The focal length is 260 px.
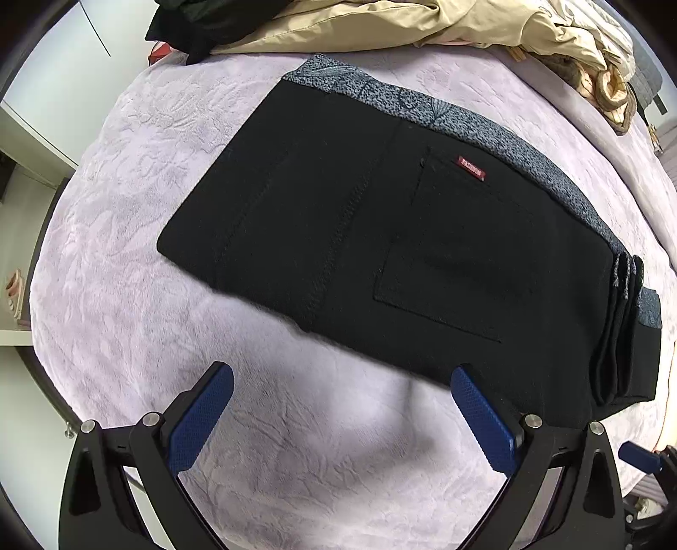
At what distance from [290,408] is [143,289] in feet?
0.409

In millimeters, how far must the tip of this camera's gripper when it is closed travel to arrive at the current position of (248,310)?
56

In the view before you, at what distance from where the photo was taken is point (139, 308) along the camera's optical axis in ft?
0.451

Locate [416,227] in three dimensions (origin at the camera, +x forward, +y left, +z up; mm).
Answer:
(139, -42, 33)

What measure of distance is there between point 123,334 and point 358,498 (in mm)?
189

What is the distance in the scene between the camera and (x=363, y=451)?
125mm

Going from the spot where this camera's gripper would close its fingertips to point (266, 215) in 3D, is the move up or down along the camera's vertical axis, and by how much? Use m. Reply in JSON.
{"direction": "up", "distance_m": 0.075}

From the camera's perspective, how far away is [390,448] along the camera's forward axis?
127 millimetres

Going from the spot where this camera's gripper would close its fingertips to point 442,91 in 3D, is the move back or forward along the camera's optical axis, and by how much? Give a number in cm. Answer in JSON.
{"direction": "forward", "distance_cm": 5.3}

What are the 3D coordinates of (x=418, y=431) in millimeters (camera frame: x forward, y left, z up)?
(129, -45, -83)

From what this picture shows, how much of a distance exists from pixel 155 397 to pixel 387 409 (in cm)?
15.0

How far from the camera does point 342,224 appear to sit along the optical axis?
139 mm

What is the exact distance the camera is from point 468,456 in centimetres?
12.7

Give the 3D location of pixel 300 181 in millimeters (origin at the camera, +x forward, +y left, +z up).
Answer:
(143, 23, 62)

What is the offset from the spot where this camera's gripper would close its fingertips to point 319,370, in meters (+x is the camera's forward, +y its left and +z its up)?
(0.003, 0.011, -0.009)

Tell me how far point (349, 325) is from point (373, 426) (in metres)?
0.059

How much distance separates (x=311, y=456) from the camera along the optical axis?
0.123 metres

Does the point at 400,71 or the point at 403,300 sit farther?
the point at 400,71

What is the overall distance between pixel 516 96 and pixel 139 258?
0.413 metres

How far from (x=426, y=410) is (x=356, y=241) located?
103 millimetres

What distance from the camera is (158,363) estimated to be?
0.132 meters

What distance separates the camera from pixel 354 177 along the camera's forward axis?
14.4 cm

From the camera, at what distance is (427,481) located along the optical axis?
12.3cm

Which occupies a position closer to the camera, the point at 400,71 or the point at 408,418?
the point at 408,418
